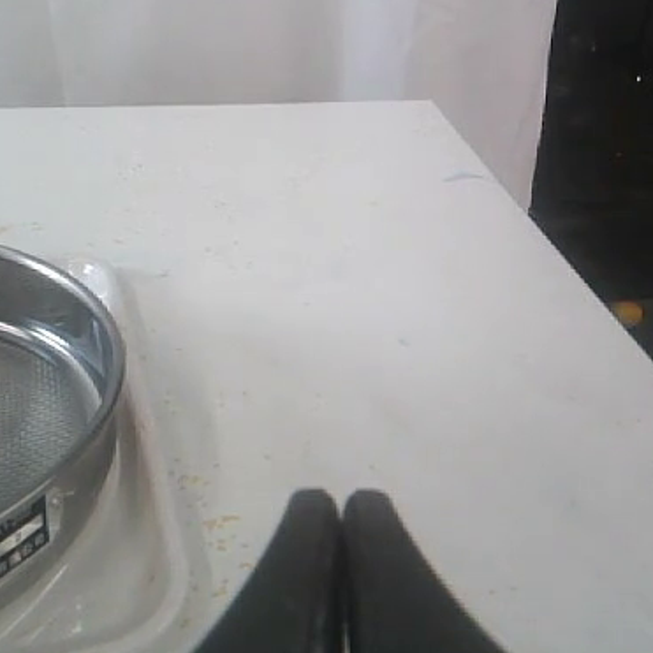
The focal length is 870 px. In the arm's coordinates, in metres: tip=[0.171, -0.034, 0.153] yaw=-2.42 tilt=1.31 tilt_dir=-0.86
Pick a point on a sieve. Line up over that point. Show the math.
Sieve: at (83, 382)
Where the gripper would land: below the picture
Offset right in the picture ≈ -0.098 m
Offset up in the picture ≈ 0.230 m
Picture right, in the arm's axes = (cos(yaw), sin(yaw)) = (cos(-2.42), sin(-2.42)) = (-0.751, -0.661)
Picture up, in the arm's axes = (-sin(yaw), cos(yaw)) = (0.661, -0.751)
Move = offset right * picture right + offset up * picture up = -0.098 * (-0.751, -0.661) + 0.230 * (0.661, -0.751) = (0.226, -0.108) m
Goal = tip + move = (0.171, -0.034) + (0.226, -0.108) = (0.397, -0.142) m
Length of the move = sqrt(0.226^2 + (-0.108)^2) = 0.250 m
Lined up already (within 0.02 m)? 0.250 >= 0.02, so no
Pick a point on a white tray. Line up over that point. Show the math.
White tray: at (143, 557)
Where the gripper would land: below the picture
Offset right in the picture ≈ -0.056 m
Offset up in the picture ≈ 0.137 m
Picture right, in the arm's axes = (cos(yaw), sin(yaw)) = (cos(-2.42), sin(-2.42)) = (-0.751, -0.661)
Picture up, in the arm's axes = (-sin(yaw), cos(yaw)) = (0.661, -0.751)
Move = offset right * picture right + offset up * picture up = -0.056 * (-0.751, -0.661) + 0.137 * (0.661, -0.751) = (0.133, -0.066) m
Goal = tip + move = (0.171, -0.034) + (0.133, -0.066) = (0.304, -0.100) m
Length of the move = sqrt(0.133^2 + (-0.066)^2) = 0.148 m
Lined up already (within 0.02 m)? 0.148 >= 0.02, so no
